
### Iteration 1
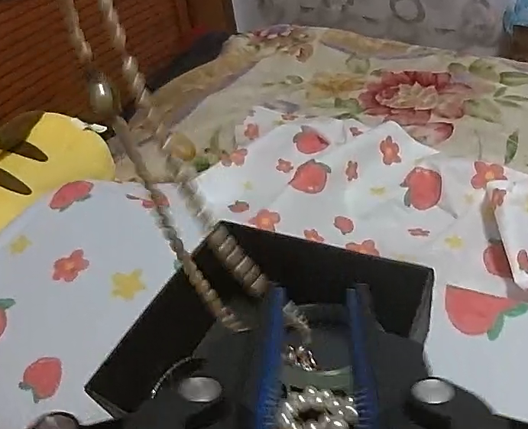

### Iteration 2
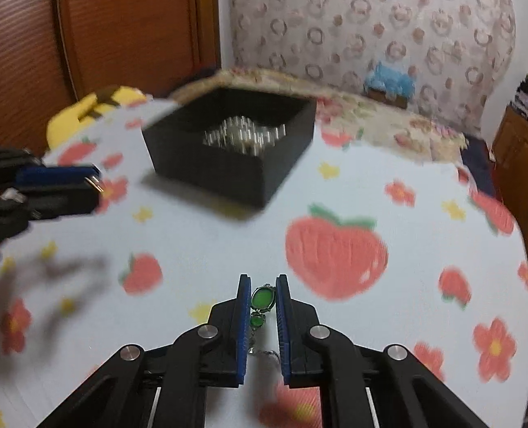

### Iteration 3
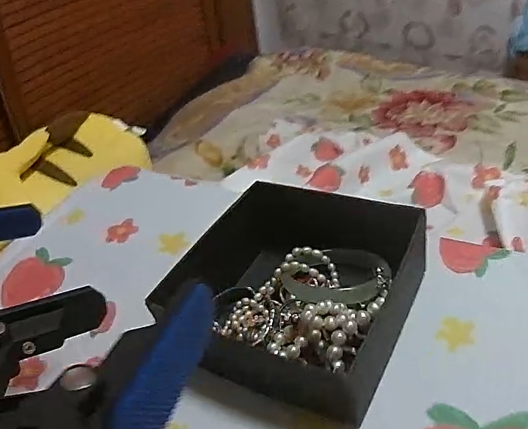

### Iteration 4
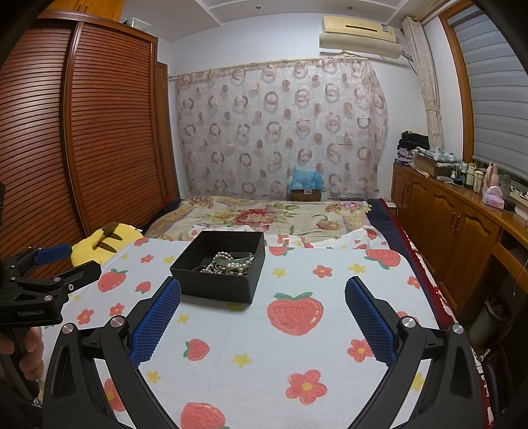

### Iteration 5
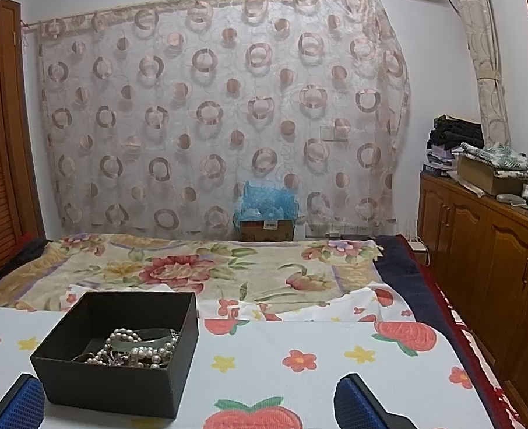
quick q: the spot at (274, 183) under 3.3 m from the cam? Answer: yes
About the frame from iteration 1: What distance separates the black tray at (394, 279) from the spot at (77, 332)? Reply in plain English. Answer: Just about 0.219 m.
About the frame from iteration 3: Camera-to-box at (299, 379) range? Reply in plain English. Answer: Maybe 0.211 m.
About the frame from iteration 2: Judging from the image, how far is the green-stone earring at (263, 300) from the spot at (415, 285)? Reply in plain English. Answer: 0.117 m or so.
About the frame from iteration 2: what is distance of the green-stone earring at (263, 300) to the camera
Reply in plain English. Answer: Maybe 0.123 m.
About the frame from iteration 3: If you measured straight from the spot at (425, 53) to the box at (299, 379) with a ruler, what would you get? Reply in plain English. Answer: Around 2.048 m.
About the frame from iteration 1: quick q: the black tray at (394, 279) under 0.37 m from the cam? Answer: yes
